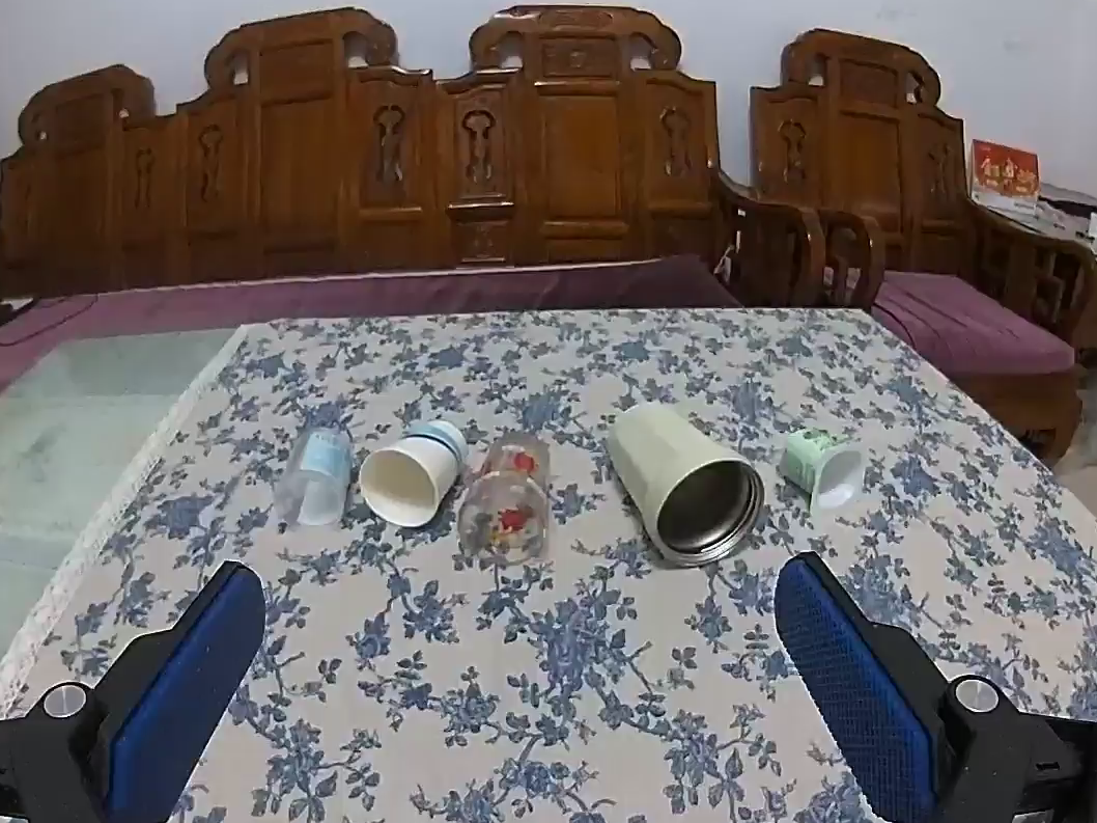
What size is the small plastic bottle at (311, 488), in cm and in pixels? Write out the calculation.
True span ≈ 8.6 cm
Opposite edges: (305, 525), (322, 426)
Apparent span = √((322 − 305)² + (525 − 426)²) = 100 px
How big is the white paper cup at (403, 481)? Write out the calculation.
True span ≈ 9.7 cm
Opposite edges: (381, 518), (440, 421)
Apparent span = √((440 − 381)² + (518 − 421)²) = 114 px
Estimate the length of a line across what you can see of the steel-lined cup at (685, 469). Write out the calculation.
True span ≈ 8.0 cm
Opposite edges: (645, 528), (708, 438)
Apparent span = √((708 − 645)² + (528 − 438)²) = 110 px
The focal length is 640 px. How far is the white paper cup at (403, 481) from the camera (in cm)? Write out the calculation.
Distance from the camera = focal length × true span ÷ apparent span = 640 × 9.7 ÷ 114 = 54.5 cm
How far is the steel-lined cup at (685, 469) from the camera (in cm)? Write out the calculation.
Distance from the camera = focal length × true span ÷ apparent span = 640 × 8.0 ÷ 110 = 46.5 cm
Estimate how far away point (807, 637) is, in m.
0.095
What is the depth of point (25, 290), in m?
1.511
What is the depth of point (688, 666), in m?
0.375
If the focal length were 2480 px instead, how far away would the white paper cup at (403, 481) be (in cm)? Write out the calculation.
Distance from the camera = focal length × true span ÷ apparent span = 2480 × 9.7 ÷ 114 = 211.0 cm
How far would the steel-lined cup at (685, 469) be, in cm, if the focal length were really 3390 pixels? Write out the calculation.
Distance from the camera = focal length × true span ÷ apparent span = 3390 × 8.0 ÷ 110 = 246.5 cm
